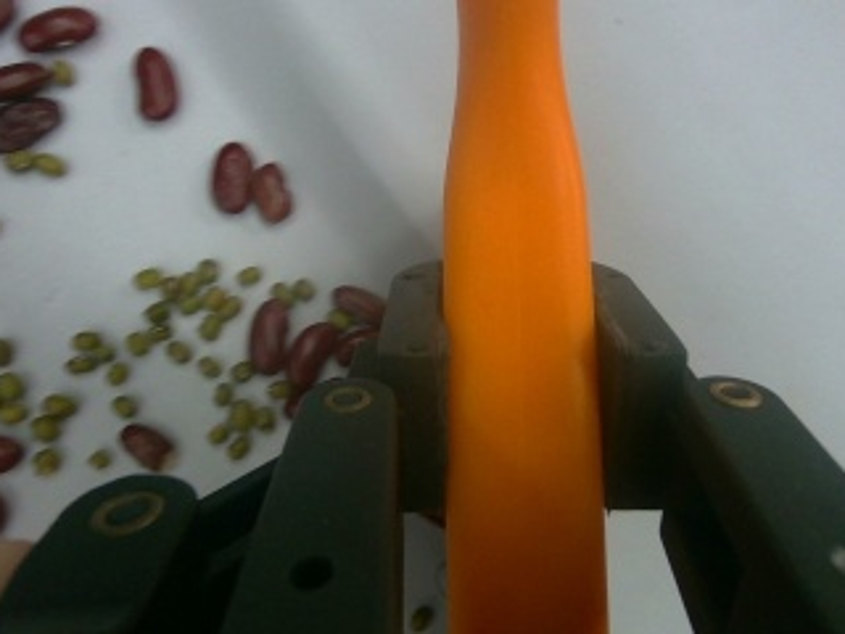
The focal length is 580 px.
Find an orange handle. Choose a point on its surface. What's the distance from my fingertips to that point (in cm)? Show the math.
Where the fingertips would meet: at (509, 350), depth: about 11.2 cm
Orange handle: at (524, 495), depth: about 6.7 cm
Forward = object depth - fingertip depth = 6.7 - 11.2 = -4.5 cm
Right of the fingertips: about -0.2 cm
Down from the fingertips: about 1.4 cm
Straight-line distance = sqrt(forward^2 + right^2 + down^2) = sqrt((-4.5)^2 + (-0.2)^2 + 1.4^2) = 4.7 cm
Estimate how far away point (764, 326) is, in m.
0.170
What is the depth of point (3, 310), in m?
0.113
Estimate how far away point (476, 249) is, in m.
0.072
